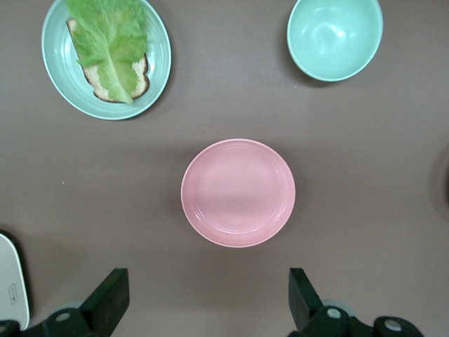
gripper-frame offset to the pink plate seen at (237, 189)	right 1.1 inches, up 0.1 inches, forward 13.0 inches
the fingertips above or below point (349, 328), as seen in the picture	above
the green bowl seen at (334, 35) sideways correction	right 7.0 inches
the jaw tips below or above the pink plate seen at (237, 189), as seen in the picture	below
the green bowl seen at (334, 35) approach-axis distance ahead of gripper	11.1 inches
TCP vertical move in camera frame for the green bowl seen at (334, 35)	up
